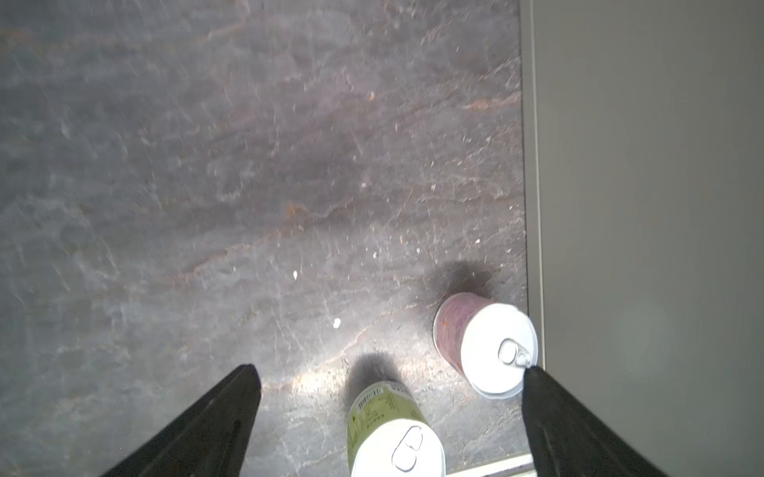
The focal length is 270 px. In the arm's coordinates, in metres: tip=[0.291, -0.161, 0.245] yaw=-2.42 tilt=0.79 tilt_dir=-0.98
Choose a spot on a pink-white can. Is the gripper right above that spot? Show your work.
Pink-white can: pixel (488, 347)
Where the gripper would land: (358, 342)
Offset right in the image ~ 0.105 m
Offset up in the image ~ 0.000 m
Image right, in the arm's axes = (cos(yaw), sin(yaw)) = (cos(-2.42), sin(-2.42)) = (-0.751, -0.661)
Image up, in the arm's axes = (-sin(yaw), cos(yaw)) = (0.661, -0.751)
Move = offset right * image right + offset up * image up = 0.105 * (-0.751, -0.661) + 0.000 * (0.661, -0.751) = (-0.079, -0.069) m
Target = tip + move = (0.291, -0.161) + (-0.079, -0.069) = (0.212, -0.230) m
Length of the move = sqrt((-0.079)**2 + (-0.069)**2) = 0.105 m
Lined up (within 0.02 m)? 0.105 >= 0.02, so no
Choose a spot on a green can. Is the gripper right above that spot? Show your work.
Green can: pixel (388, 429)
Where the gripper would land: (358, 342)
Offset right in the image ~ 0.023 m
Offset up in the image ~ -0.060 m
Image right, in the arm's axes = (cos(yaw), sin(yaw)) = (cos(-2.42), sin(-2.42)) = (-0.751, -0.661)
Image up, in the arm's axes = (-sin(yaw), cos(yaw)) = (0.661, -0.751)
Move = offset right * image right + offset up * image up = 0.023 * (-0.751, -0.661) + (-0.060) * (0.661, -0.751) = (-0.057, 0.030) m
Target = tip + move = (0.291, -0.161) + (-0.057, 0.030) = (0.234, -0.131) m
Length of the move = sqrt((-0.057)**2 + 0.030**2) = 0.064 m
Lined up (within 0.02 m)? 0.064 >= 0.02, so no
